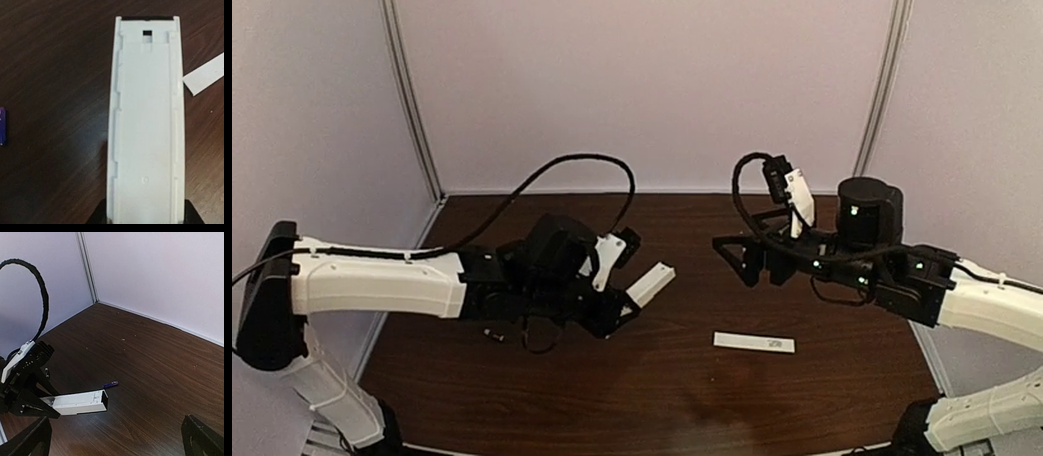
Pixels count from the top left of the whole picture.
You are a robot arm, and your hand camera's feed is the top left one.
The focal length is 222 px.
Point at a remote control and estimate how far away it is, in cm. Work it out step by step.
Pixel: (146, 128)
Opposite edges: (108, 131), (184, 131)
Span in the image = 184 - 108 = 76 px
Physical span ~ 2.9 cm
Distance from the camera = focal length * physical span / span in the image = 222 * 2.9 / 76 = 8.5 cm
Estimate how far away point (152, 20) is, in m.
0.095
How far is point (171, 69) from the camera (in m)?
0.088
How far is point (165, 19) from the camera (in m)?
0.095
